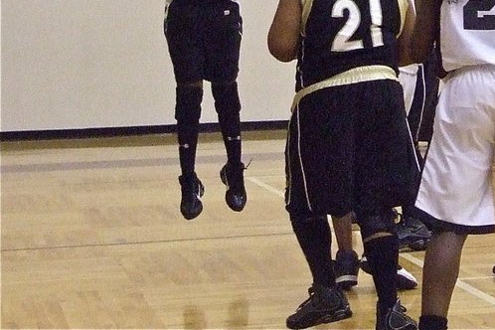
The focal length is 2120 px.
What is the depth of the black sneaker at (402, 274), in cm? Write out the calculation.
Opposite edges: (361, 258), (416, 287)
True size across the view ~ 27.2 cm
Apparent size = sqrt((416 - 361)**2 + (287 - 258)**2) = 62 px
Distance from the camera = focal length * true size / apparent size = 2120 * 27.2 / 62 = 930.1 cm
